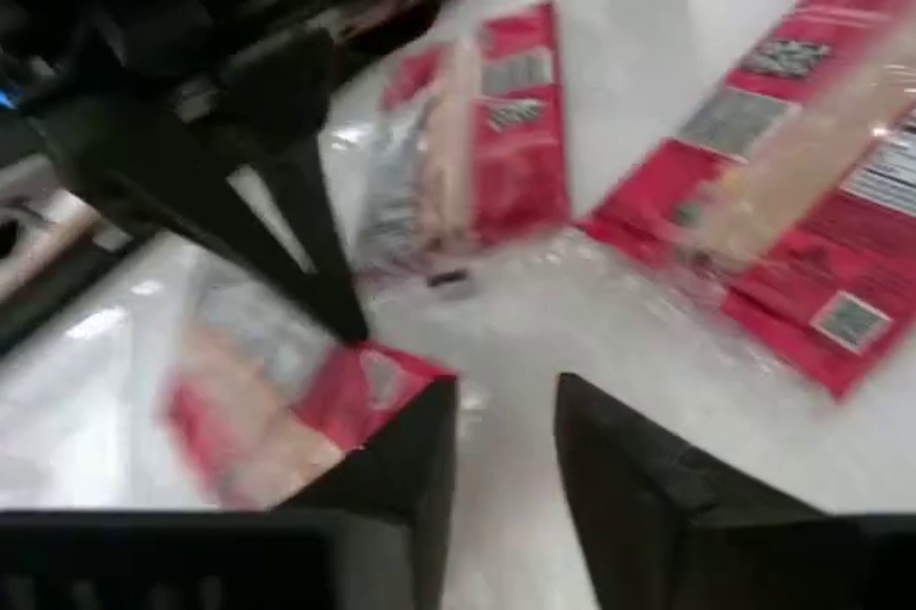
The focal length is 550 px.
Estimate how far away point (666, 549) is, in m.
0.06
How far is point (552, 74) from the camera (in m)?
0.26
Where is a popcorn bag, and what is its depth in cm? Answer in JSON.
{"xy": [812, 196], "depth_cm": 16.0}
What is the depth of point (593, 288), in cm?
19.7
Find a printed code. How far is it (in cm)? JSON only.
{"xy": [850, 321], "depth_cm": 14.2}
